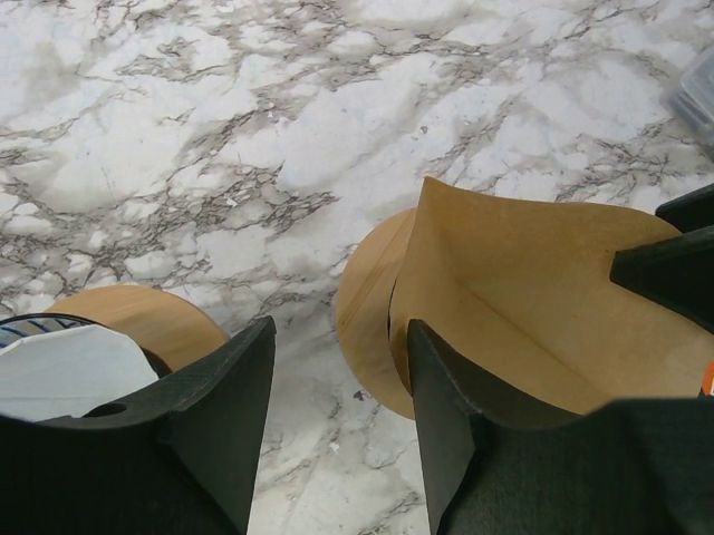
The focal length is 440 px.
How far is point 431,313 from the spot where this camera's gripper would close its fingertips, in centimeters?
3.5

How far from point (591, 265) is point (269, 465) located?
301 millimetres

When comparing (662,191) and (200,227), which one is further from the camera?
(662,191)

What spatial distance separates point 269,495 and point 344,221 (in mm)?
236

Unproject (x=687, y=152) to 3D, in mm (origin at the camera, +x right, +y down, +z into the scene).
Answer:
(326, -121, 431)

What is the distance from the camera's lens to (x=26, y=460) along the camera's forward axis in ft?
0.139

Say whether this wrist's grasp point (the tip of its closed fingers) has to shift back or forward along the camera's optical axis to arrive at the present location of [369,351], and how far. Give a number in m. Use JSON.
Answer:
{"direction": "forward", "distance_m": 0.082}

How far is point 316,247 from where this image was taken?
1.243ft

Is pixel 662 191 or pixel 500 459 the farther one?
pixel 662 191

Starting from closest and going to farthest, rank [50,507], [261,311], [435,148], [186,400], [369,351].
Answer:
[50,507], [186,400], [369,351], [261,311], [435,148]

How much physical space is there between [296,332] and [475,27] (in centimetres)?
33.7

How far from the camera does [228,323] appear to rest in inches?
14.31

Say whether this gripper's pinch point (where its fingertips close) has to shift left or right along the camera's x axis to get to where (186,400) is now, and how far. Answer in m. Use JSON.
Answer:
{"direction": "left", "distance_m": 0.025}

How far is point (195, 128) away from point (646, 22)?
0.459 metres

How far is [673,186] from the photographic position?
0.425 metres

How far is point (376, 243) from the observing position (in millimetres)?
239

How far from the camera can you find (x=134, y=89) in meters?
0.376

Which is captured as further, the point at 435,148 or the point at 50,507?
the point at 435,148

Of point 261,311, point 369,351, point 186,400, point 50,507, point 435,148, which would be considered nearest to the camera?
point 50,507

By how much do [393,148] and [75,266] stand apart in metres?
0.287

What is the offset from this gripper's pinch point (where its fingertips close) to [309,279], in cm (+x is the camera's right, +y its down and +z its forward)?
(-3.7, -1.3, 22.6)

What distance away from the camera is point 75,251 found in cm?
35.6

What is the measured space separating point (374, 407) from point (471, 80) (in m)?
0.314

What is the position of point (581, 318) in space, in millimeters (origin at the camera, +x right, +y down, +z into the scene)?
(82, 17, 162)

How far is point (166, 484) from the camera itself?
0.213 feet

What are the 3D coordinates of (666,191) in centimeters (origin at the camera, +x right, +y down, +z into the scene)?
(30.0, -8.0, 42.4)

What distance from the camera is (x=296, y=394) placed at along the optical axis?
14.32 inches
